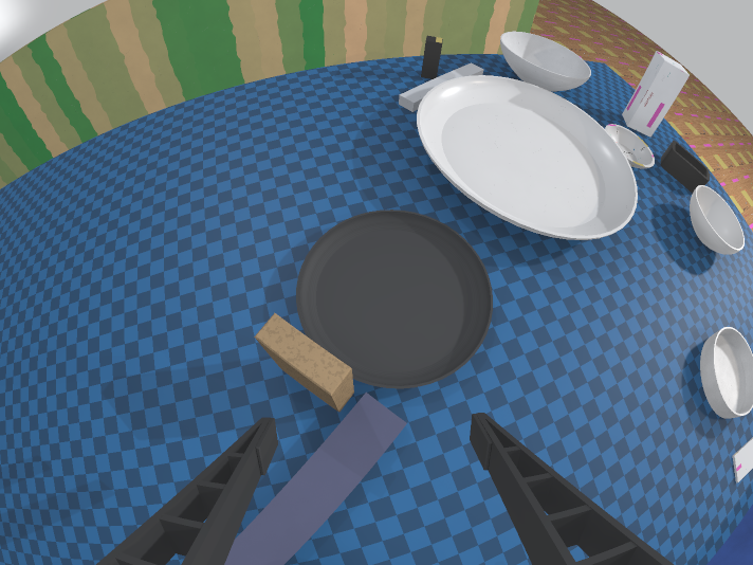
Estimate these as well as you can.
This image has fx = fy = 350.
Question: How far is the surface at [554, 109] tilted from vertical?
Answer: approximately 51 degrees

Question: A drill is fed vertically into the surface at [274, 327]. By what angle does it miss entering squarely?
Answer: approximately 0 degrees

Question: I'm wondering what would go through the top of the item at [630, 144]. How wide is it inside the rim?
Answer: approximately 3 inches

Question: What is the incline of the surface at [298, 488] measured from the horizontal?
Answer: approximately 0 degrees

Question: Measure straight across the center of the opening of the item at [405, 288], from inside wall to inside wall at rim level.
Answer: approximately 6 inches

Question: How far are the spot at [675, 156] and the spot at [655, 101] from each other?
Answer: approximately 4 inches

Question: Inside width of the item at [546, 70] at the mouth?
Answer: approximately 5 inches

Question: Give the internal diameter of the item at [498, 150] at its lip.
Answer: approximately 10 inches

